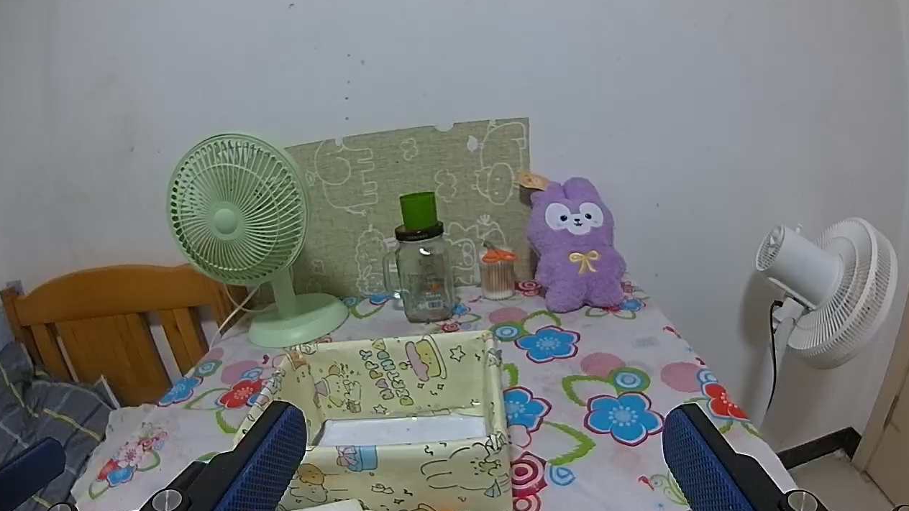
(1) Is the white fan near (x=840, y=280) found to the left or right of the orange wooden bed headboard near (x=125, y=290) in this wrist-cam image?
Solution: right
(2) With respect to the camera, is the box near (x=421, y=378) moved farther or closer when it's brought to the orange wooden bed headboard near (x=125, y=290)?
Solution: farther
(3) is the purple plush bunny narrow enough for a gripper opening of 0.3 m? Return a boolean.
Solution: true
